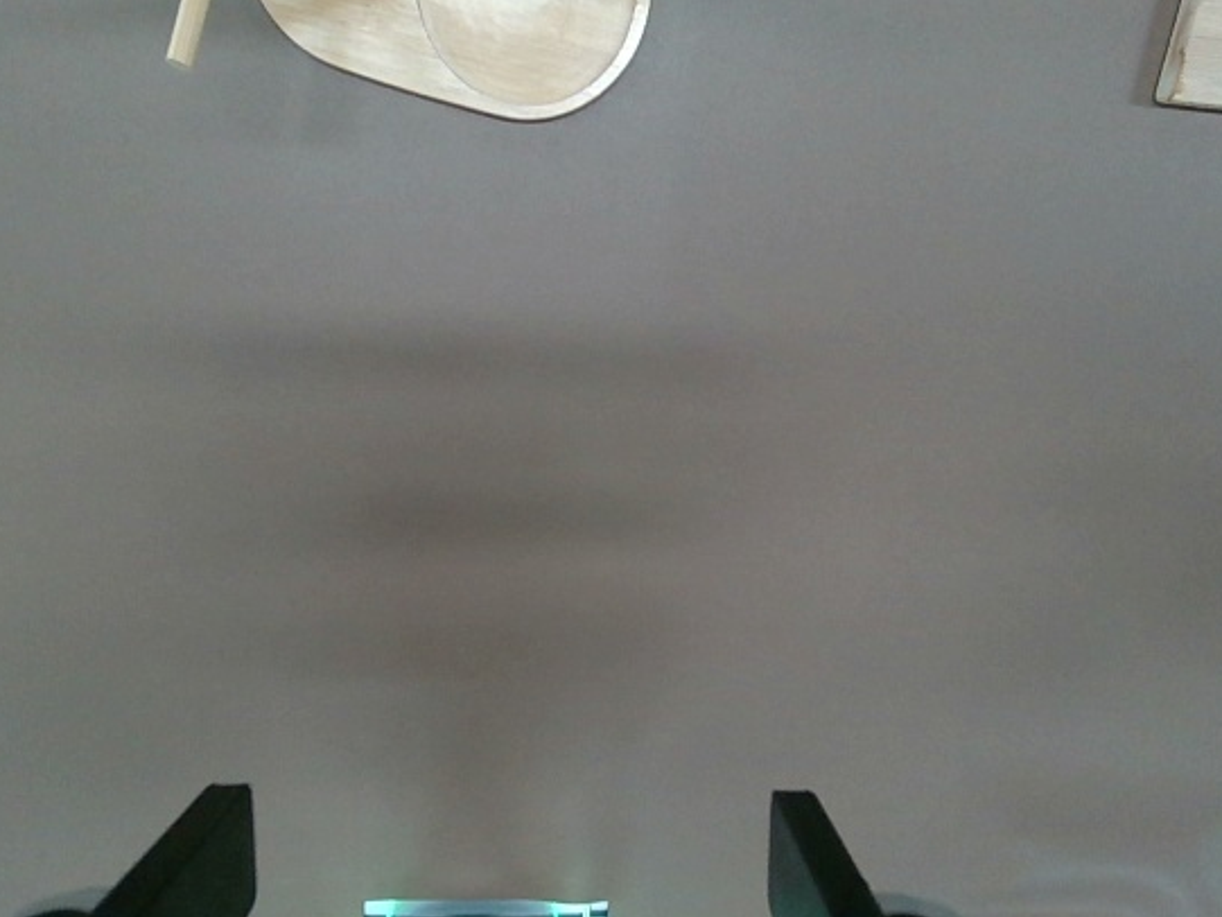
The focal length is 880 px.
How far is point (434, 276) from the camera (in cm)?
52.3
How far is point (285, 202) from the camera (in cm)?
50.2
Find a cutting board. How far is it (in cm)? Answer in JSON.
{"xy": [498, 19], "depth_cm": 47.7}
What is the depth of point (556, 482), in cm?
57.2
